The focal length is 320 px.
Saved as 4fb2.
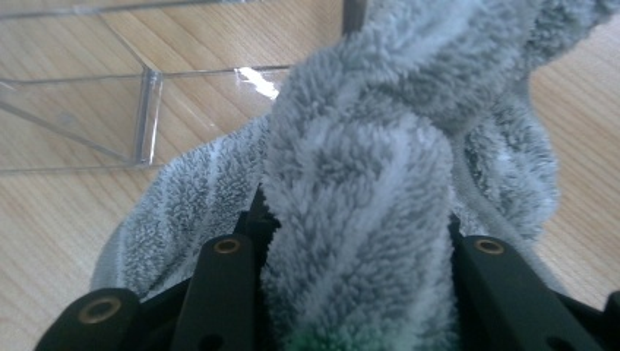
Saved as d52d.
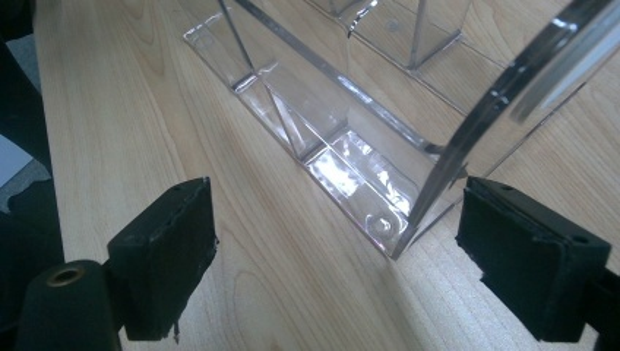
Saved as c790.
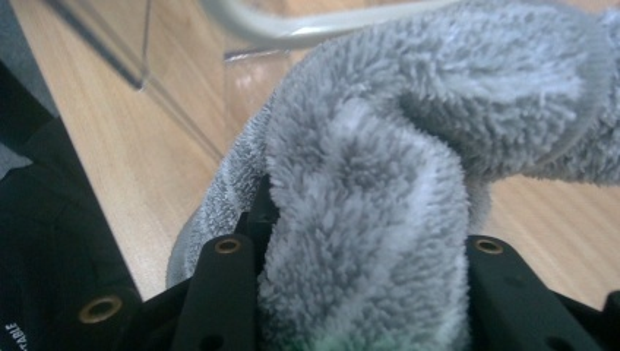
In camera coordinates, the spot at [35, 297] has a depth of 0.210m.
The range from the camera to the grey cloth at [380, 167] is 0.067m.
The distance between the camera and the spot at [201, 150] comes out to 0.182m.
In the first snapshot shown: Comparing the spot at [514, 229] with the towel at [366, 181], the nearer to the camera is the towel at [366, 181].
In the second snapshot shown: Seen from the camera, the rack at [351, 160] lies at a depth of 0.194m.
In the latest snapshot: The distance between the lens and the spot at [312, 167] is 0.074m.
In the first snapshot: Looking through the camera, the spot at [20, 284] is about 0.118m away.
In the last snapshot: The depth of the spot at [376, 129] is 0.069m.
